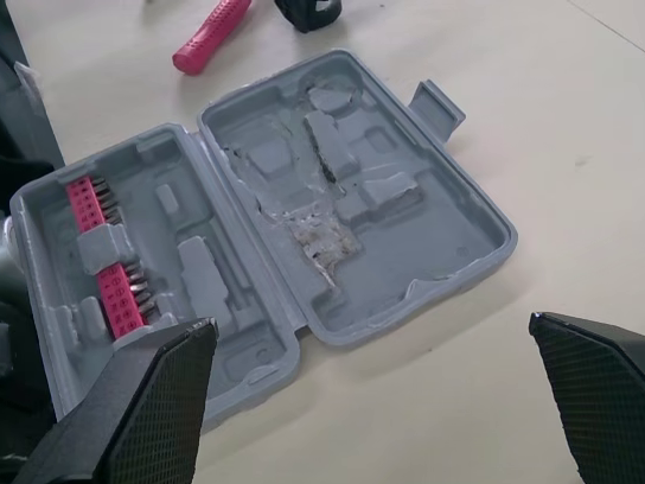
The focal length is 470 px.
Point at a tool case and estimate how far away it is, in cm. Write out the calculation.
Location: (317, 208)
Opposite edges: (41, 340), (450, 158)
Size in pixels = sqrt((450 - 41)**2 + (340 - 158)**2) = 448 px
True size ~ 24.7 cm
Depth = focal length * true size / size in pixels = 470 * 24.7 / 448 = 25.9 cm
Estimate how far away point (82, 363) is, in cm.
24.1
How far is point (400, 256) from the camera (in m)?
0.260
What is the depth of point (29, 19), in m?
0.429
